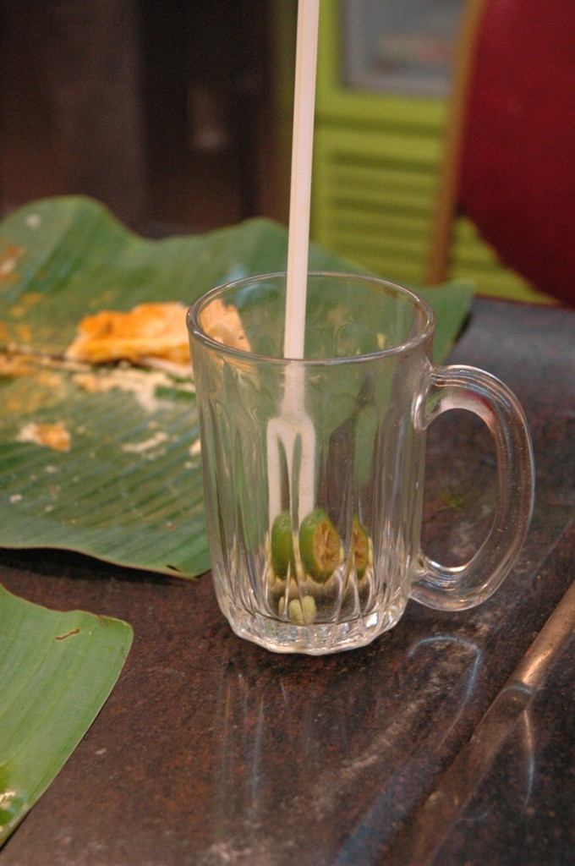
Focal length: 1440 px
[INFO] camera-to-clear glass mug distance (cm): 46
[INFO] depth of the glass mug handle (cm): 48
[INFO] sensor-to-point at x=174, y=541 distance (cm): 56
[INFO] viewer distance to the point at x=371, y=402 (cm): 46
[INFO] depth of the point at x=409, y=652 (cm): 49
